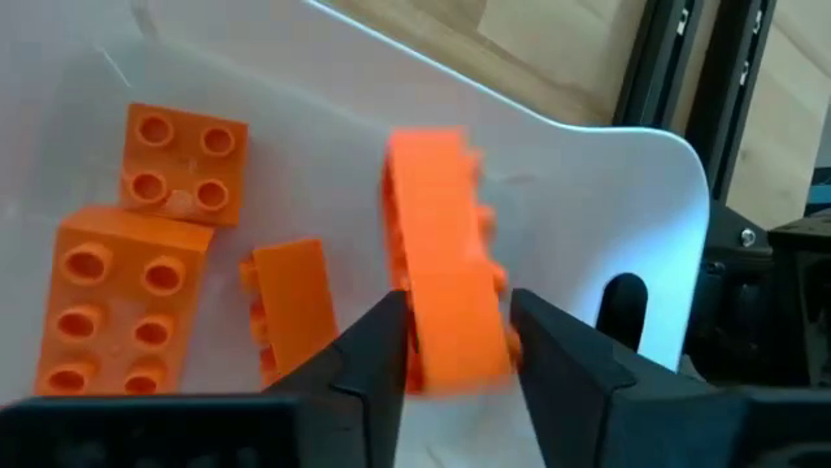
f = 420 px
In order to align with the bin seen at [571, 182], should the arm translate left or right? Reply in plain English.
Right.
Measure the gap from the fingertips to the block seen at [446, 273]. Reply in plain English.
1.7 cm in a straight line.
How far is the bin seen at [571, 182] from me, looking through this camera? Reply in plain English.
Somewhere near 16.8 cm.
